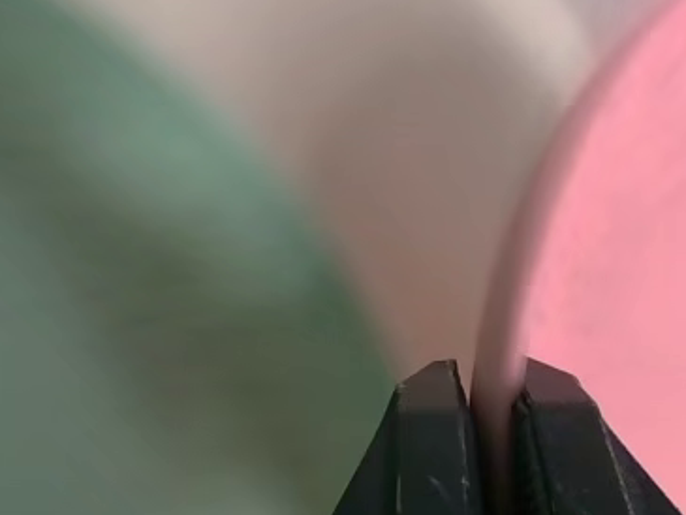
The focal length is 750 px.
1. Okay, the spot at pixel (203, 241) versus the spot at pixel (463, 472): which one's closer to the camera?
The spot at pixel (463, 472).
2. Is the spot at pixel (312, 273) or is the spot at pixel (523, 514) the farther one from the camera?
The spot at pixel (312, 273).
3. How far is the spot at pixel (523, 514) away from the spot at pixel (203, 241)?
~8.2 cm.
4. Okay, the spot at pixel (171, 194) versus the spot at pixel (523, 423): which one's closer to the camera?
The spot at pixel (523, 423).
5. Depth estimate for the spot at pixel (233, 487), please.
~12.2 cm.
